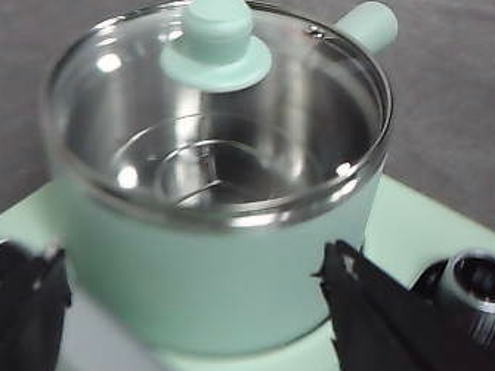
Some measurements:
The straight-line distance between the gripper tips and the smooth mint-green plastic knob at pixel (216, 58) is 7 inches.
